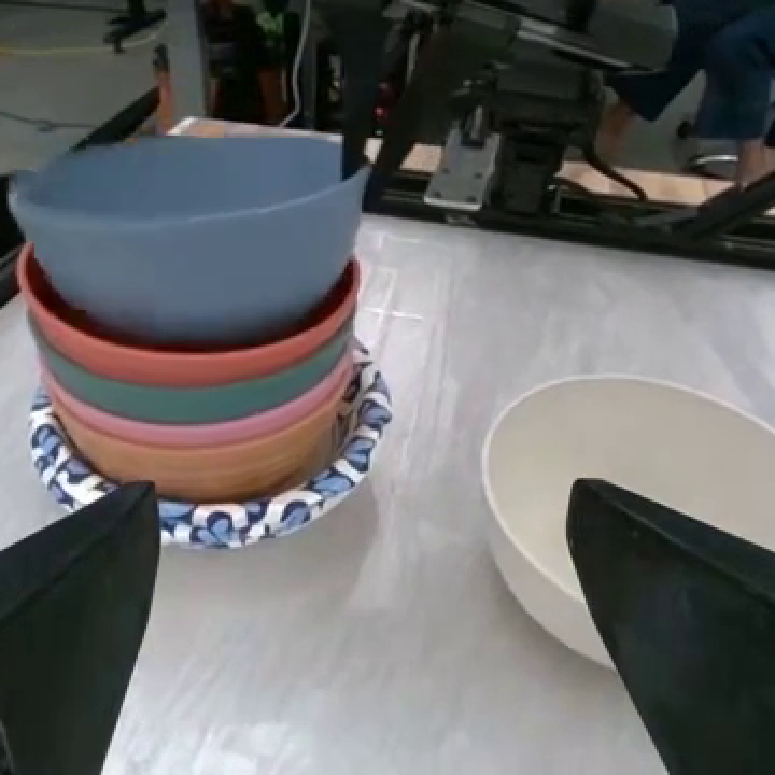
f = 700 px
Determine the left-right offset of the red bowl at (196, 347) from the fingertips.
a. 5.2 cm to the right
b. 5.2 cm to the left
b

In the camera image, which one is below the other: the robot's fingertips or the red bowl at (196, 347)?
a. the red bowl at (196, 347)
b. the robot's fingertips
b

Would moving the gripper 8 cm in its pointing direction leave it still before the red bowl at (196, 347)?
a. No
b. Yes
b

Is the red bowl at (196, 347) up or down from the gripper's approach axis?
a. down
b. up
a

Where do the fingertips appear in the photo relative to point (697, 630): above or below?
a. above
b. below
a

